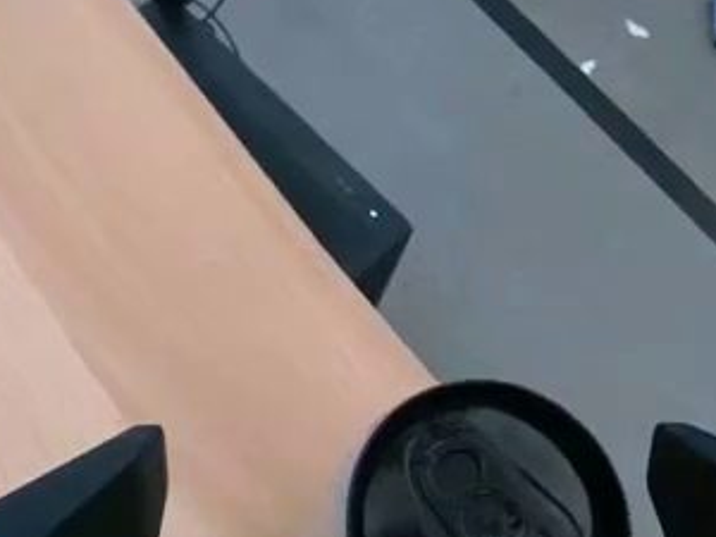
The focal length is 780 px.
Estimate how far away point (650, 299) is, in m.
1.461
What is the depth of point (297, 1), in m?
1.610
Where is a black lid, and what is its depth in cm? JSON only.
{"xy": [485, 509], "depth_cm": 14.6}
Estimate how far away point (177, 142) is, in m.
0.344
